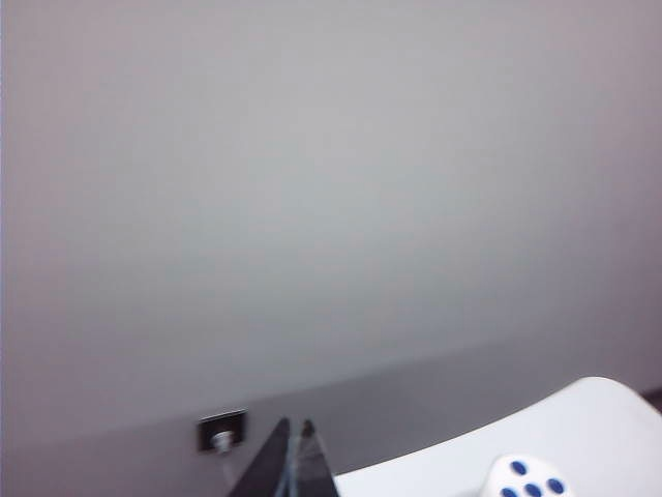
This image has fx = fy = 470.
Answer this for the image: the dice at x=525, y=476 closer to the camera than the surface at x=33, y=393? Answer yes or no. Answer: Yes
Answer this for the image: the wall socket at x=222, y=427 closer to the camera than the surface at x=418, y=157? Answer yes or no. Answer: No
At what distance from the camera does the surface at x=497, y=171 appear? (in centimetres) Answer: Roughly 85 cm
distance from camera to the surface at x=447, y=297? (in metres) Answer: Roughly 0.96 m
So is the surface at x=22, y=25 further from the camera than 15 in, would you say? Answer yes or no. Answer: Yes
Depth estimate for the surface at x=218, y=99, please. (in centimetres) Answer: Roughly 61 cm
